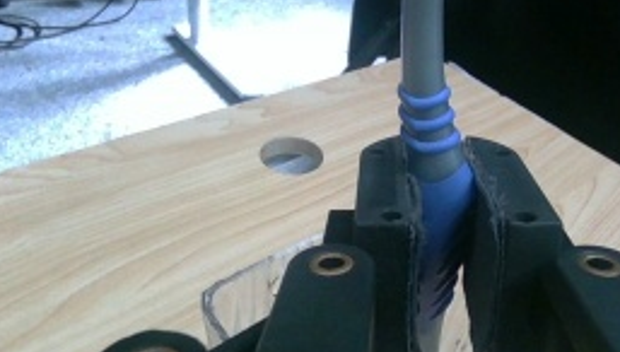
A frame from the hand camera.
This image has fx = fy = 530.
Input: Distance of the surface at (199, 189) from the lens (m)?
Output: Maybe 0.387m.
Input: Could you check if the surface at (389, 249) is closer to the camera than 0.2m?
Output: yes
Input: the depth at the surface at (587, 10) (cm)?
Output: Close to 116.2cm.
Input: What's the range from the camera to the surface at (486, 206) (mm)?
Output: The surface at (486, 206) sits about 82mm away.
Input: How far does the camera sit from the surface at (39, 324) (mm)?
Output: 295mm or so.
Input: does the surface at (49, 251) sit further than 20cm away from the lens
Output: yes
